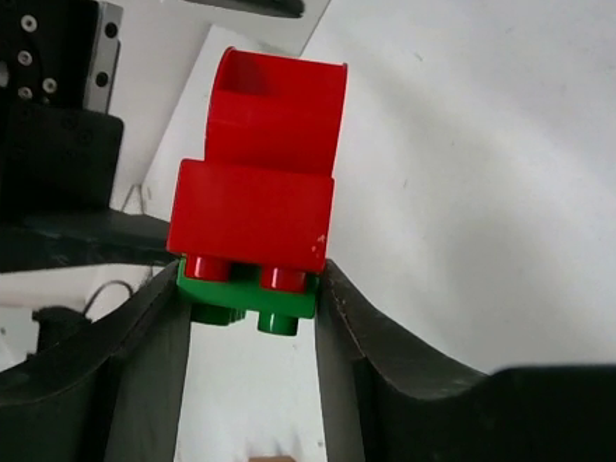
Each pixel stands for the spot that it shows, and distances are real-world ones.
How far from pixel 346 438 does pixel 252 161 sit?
2.82 inches

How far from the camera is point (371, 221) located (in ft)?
1.177

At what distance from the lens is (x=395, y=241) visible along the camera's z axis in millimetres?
336

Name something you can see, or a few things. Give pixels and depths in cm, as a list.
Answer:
- green brick (244,298): 11.9 cm
- red brick (252,212): 11.2 cm

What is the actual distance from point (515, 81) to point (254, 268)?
215 mm

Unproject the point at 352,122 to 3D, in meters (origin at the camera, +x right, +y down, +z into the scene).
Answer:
(0.031, -0.078, 0.396)

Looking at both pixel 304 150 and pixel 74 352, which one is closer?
pixel 74 352

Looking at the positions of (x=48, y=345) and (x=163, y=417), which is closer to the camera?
(x=163, y=417)

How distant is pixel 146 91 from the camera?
741mm

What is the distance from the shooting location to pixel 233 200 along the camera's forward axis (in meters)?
0.112

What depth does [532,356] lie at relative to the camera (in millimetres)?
251

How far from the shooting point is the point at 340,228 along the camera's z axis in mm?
385

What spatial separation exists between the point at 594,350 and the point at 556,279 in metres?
0.033

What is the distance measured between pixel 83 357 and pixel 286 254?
1.72 inches

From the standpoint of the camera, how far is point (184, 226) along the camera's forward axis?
11.1cm

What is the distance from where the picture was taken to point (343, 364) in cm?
8.6

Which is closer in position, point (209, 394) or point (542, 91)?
point (542, 91)

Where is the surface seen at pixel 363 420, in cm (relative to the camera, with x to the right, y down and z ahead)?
(0.7, 2.3, 6.9)
